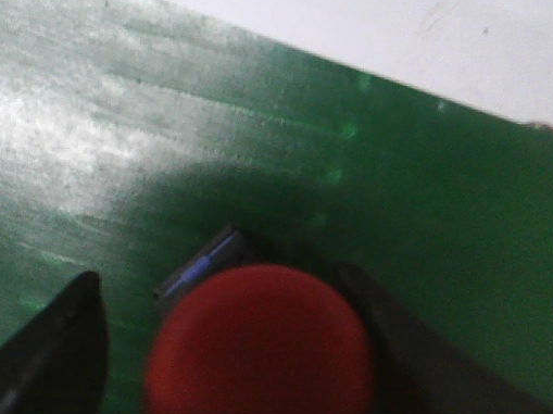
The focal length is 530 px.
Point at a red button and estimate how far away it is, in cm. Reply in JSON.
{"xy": [262, 354], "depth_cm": 9.1}
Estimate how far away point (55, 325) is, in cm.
8.9
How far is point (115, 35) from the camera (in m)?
0.167
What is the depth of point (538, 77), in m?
0.246
